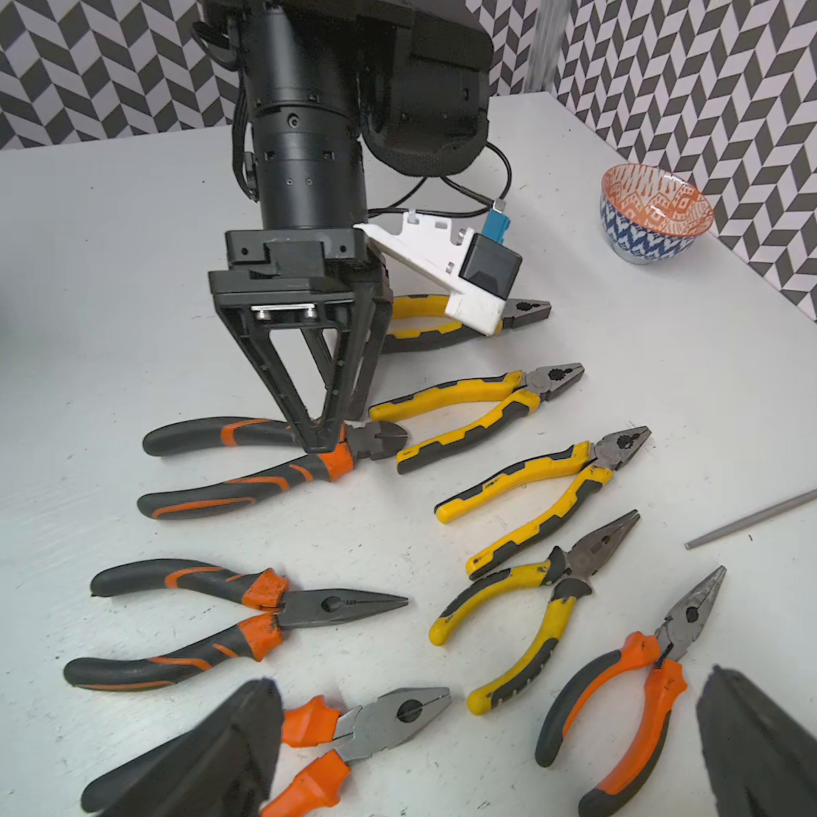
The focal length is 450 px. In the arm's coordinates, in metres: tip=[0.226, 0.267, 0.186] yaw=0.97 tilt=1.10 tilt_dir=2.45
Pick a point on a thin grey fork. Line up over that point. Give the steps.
Thin grey fork: pixel (800, 502)
Where the gripper would land: (406, 744)
Gap right in the image ≈ 0.296 m
Gap up in the image ≈ 0.158 m
Image right, in the arm's axes = (cos(yaw), sin(yaw)) = (cos(0.97), sin(0.97)) = (0.565, 0.825)
Image up, in the arm's axes = (-sin(yaw), cos(yaw)) = (-0.825, 0.565)
Move = gap right * image right + gap up * image up = 0.296 * (0.565, 0.825) + 0.158 * (-0.825, 0.565) = (0.037, 0.333) m
New position = tip + move = (0.226, 0.267) + (0.037, 0.333) = (0.263, 0.600) m
Length of the move = sqrt(0.037^2 + 0.333^2) = 0.335 m
Lined up already (within 0.02 m)? 0.335 >= 0.02, so no
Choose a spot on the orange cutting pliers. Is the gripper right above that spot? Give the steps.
Orange cutting pliers: pixel (304, 470)
Where the gripper would land: (406, 744)
Gap right in the image ≈ -0.077 m
Gap up in the image ≈ 0.137 m
Image right, in the arm's axes = (cos(yaw), sin(yaw)) = (cos(0.97), sin(0.97)) = (0.565, 0.825)
Image up, in the arm's axes = (-sin(yaw), cos(yaw)) = (-0.825, 0.565)
Move = gap right * image right + gap up * image up = -0.077 * (0.565, 0.825) + 0.137 * (-0.825, 0.565) = (-0.157, 0.014) m
New position = tip + move = (0.226, 0.267) + (-0.157, 0.014) = (0.069, 0.281) m
Length of the move = sqrt((-0.157)^2 + 0.014^2) = 0.158 m
Lined up (within 0.02 m)? 0.158 >= 0.02, so no
